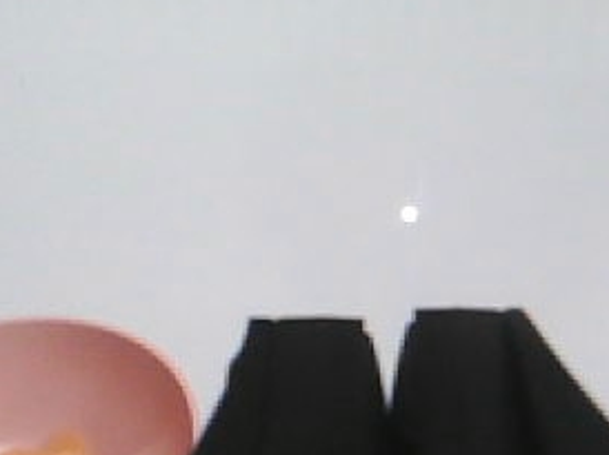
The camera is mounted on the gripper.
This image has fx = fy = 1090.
**Question:** depth of the spot at pixel (356, 125)
**Answer:** 66.1 cm.

**Question:** distance camera the spot at pixel (178, 149)
**Answer:** 63.7 cm.

**Question:** Tell me the distance between the camera and the spot at pixel (585, 294).
**Answer:** 53.6 cm.

**Question:** Has the spot at pixel (290, 61) got more than 46 cm of space between it and the camera? True or false?
**Answer:** True.

**Question:** What distance is the spot at pixel (583, 322) from the camera at?
**Answer:** 51.8 cm.

**Question:** How far off is the spot at pixel (416, 282) from whoever took this picture?
**Answer:** 54.2 cm.

**Question:** the depth at the spot at pixel (327, 100)?
**Answer:** 68.6 cm.

